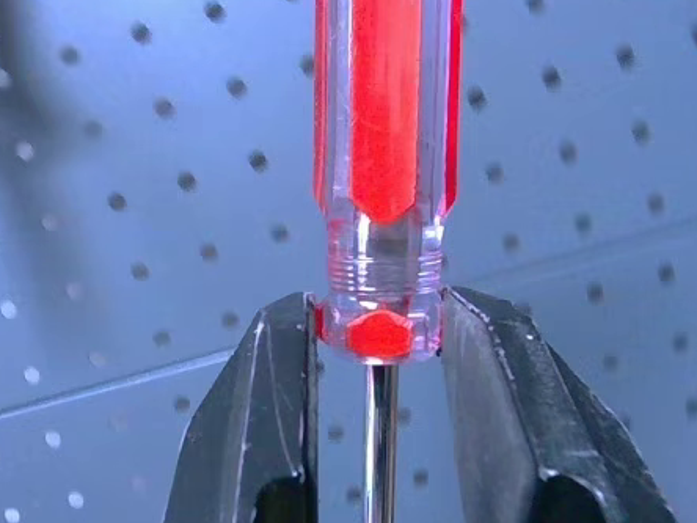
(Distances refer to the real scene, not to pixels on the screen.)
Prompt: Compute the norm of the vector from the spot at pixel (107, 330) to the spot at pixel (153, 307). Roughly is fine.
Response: 2 cm

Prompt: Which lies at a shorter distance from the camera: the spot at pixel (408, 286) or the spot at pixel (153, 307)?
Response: the spot at pixel (408, 286)

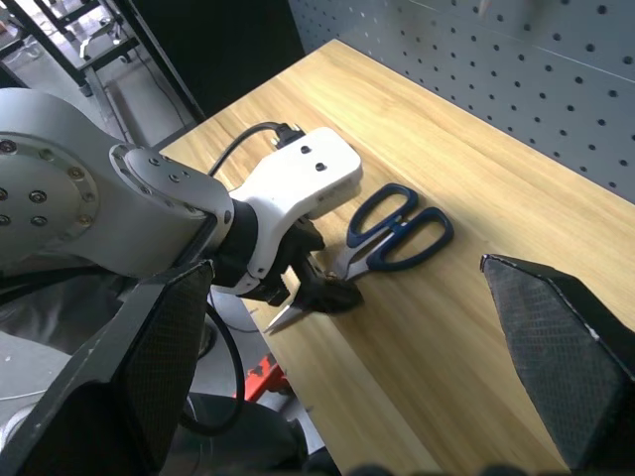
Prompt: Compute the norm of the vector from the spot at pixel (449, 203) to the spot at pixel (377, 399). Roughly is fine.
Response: 18 cm

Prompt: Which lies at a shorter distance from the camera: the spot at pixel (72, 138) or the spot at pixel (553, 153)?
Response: the spot at pixel (72, 138)

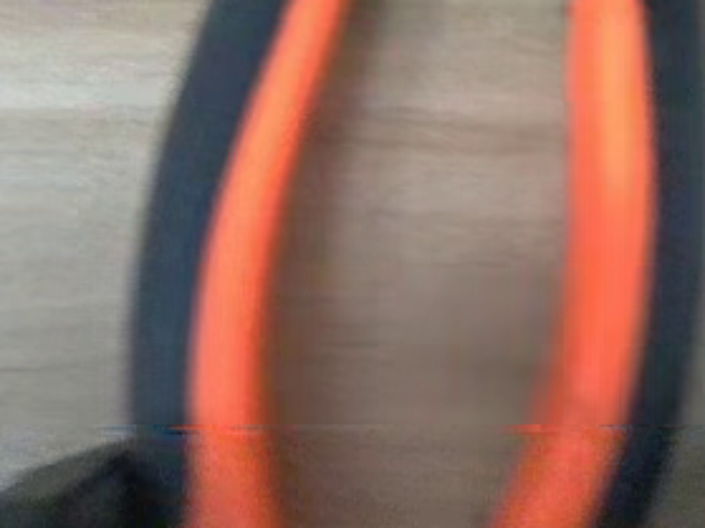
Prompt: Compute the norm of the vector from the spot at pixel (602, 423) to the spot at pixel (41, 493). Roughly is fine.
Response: 5 cm

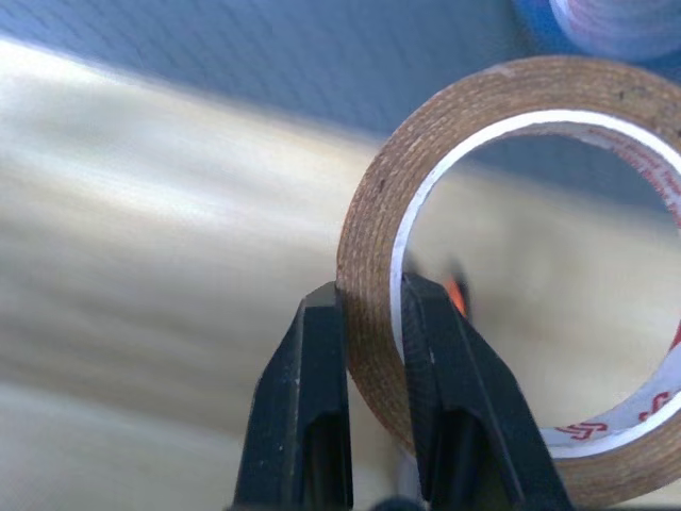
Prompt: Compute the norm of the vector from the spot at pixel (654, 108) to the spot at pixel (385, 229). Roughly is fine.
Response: 7 cm

